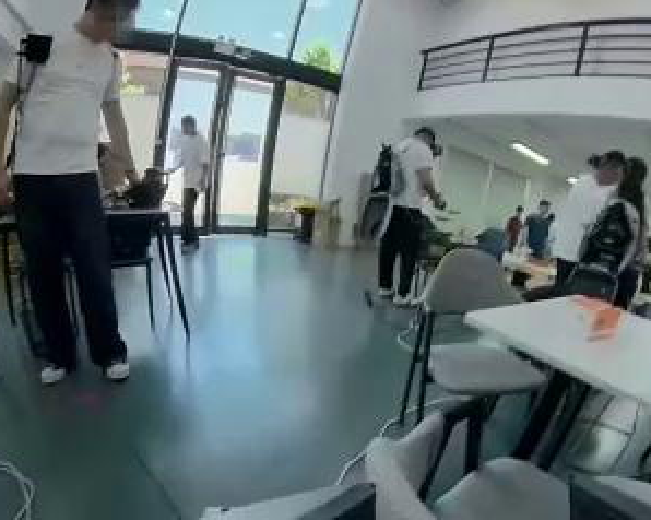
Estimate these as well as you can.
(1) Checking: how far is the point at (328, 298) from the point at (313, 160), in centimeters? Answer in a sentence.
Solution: Measured in 3D, the distance from the point at (328, 298) to the point at (313, 160) is 320.3 centimeters.
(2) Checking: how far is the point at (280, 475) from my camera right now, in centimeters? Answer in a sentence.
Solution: From where the picture was taken, the point at (280, 475) is about 111.2 centimeters away.
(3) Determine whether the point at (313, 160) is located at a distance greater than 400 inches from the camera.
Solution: No
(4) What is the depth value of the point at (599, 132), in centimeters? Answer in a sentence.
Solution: The z-distance from the camera to the point at (599, 132) is 287.2 centimeters.
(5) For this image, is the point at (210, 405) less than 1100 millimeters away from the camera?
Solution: No
